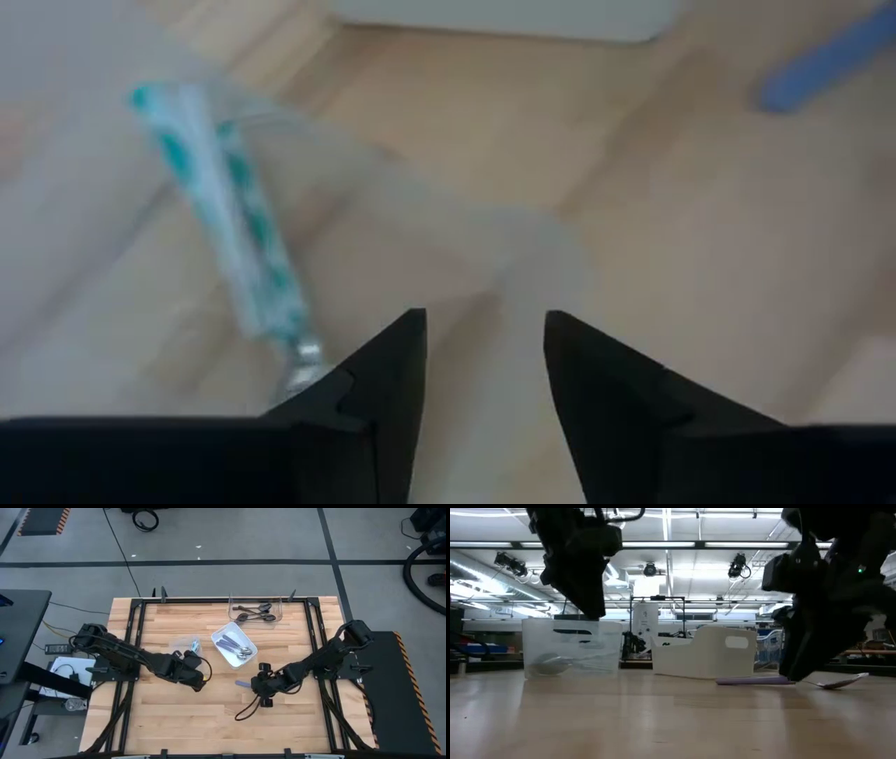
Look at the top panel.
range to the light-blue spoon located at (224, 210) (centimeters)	20.6
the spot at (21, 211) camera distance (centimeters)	20.8
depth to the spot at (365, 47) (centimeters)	21.8
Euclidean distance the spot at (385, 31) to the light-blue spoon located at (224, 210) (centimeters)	11.4
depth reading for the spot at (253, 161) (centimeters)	21.0
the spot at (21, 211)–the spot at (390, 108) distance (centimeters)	17.8
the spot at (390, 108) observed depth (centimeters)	21.3
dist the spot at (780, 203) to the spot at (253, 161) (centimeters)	24.2
